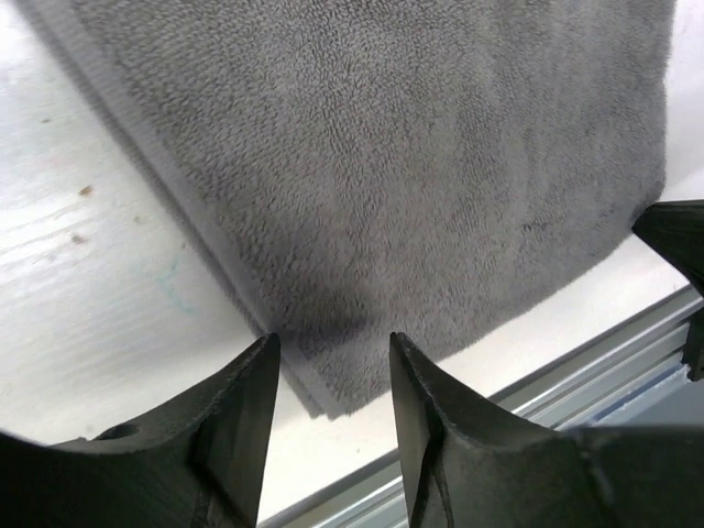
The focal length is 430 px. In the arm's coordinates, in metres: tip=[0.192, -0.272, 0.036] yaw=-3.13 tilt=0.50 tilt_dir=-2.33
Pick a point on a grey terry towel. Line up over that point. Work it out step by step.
Grey terry towel: at (411, 167)
Where the gripper would land: (329, 327)
Offset right in the image ≈ 0.029 m
Offset up in the image ≈ 0.055 m
Image right, in the arm's axes = (cos(yaw), sin(yaw)) = (cos(-3.13), sin(-3.13)) = (-1.000, -0.012)
Image up, in the arm's axes = (-sin(yaw), cos(yaw)) = (0.012, -1.000)
Move = offset right · image right + offset up · image up = 0.029 · (-1.000, -0.012) + 0.055 · (0.012, -1.000) = (-0.028, -0.055) m
Goal = tip + move = (0.192, -0.272) + (-0.028, -0.055) = (0.164, -0.327) m
Length of the move = √((-0.028)² + (-0.055)²) = 0.062 m
Already lined up (within 0.02 m)? 0.062 ≥ 0.02, so no
